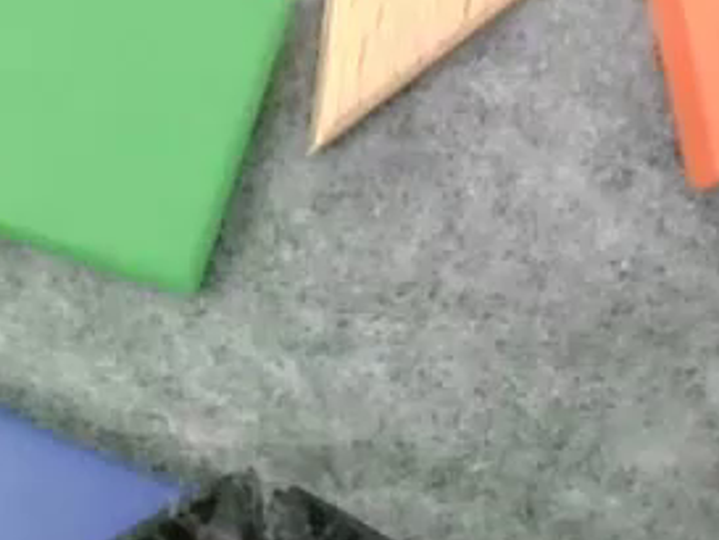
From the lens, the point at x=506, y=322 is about 14 cm away.
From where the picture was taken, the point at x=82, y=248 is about 13 cm away.
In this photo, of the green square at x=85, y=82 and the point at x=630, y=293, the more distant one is the point at x=630, y=293.
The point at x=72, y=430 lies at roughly 13 cm from the camera.
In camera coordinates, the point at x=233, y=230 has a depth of 14 cm.
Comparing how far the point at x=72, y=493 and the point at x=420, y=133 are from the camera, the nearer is the point at x=72, y=493.
